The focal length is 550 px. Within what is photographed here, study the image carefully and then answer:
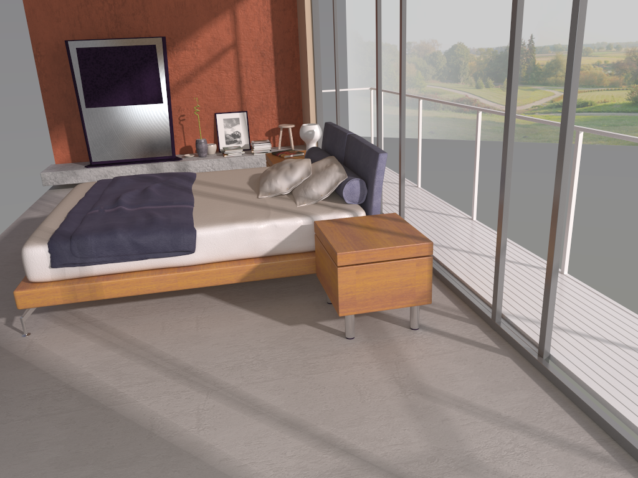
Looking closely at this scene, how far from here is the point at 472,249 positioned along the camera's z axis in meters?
4.35

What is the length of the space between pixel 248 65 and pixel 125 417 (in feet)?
19.9

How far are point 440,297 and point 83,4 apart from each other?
20.1 feet

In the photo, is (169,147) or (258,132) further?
(258,132)

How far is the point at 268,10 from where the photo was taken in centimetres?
757

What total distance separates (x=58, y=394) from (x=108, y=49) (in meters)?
5.37

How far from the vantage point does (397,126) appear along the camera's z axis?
80.9ft

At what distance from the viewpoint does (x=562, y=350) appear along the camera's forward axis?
114 inches

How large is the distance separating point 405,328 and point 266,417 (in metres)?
1.12

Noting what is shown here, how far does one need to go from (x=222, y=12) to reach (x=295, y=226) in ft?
16.3

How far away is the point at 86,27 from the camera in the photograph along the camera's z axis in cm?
718

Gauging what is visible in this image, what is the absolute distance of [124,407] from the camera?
2.71 m

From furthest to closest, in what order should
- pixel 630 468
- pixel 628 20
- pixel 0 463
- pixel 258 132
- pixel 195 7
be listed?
pixel 628 20 > pixel 258 132 > pixel 195 7 > pixel 0 463 > pixel 630 468

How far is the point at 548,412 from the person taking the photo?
2.53 m

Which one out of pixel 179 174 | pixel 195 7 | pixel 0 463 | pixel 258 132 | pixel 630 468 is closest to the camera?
pixel 630 468

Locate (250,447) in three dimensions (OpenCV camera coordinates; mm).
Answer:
(-296, 907, 2397)

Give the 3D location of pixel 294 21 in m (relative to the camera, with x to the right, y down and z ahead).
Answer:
(-0.34, -3.03, 7.69)

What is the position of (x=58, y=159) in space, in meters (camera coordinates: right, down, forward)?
(-3.59, -1.09, 7.60)

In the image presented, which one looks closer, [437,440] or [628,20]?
[437,440]

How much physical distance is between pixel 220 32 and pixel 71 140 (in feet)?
8.31

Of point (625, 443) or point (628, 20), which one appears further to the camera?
point (628, 20)

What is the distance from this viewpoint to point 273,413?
2.62 meters

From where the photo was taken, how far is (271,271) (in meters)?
3.68
